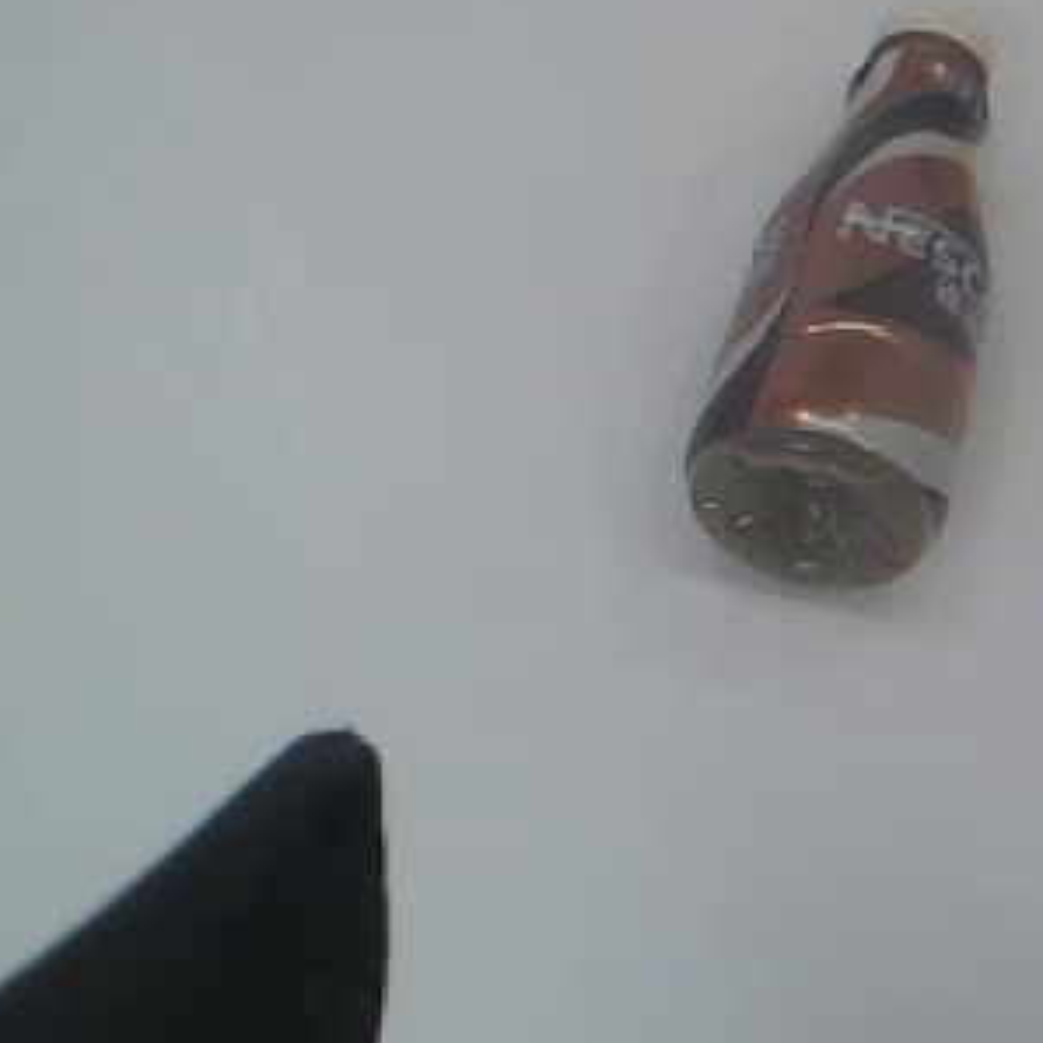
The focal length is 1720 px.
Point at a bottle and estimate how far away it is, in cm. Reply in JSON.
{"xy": [827, 439], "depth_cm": 35.2}
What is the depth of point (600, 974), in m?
0.344
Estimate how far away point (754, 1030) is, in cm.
33.8
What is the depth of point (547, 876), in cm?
35.6
